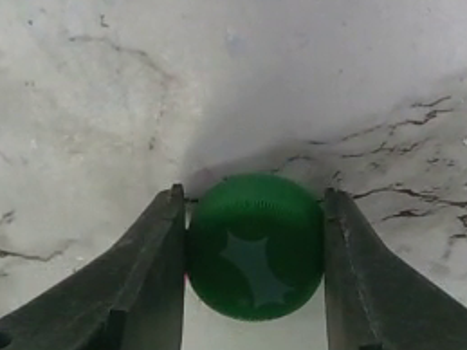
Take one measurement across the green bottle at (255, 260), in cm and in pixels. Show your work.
True size ≈ 3.1 cm
Edge pixels: (255, 174), (255, 320)
Size in the image = 320 − 174 = 146 px
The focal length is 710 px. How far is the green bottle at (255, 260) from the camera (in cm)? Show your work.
Depth = focal length × true size / size in the image = 710 × 3.1 / 146 = 15.1 cm
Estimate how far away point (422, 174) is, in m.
0.147
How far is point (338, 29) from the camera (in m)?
0.139
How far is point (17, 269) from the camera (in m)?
0.167
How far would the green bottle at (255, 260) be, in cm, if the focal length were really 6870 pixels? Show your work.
Depth = focal length × true size / size in the image = 6870 × 3.1 / 146 = 145.9 cm
